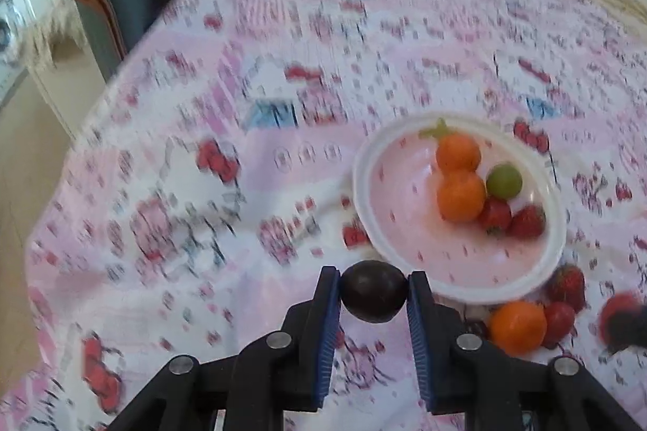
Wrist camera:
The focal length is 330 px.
Would a gripper moving from the green grape located at column 504, row 180 to the dark plum need to go leftward in the frame? Format: JSON

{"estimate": "yes"}

Cropping slivers off the image's lower edge, which object is lost sooner, the green grape located at column 504, row 180 or the dark plum? Format: JSON

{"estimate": "the dark plum"}

If the dark plum were in the middle of the frame, which direction, right or left, would the camera turn to put the green grape located at column 504, row 180 there instead? Format: JSON

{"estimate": "right"}

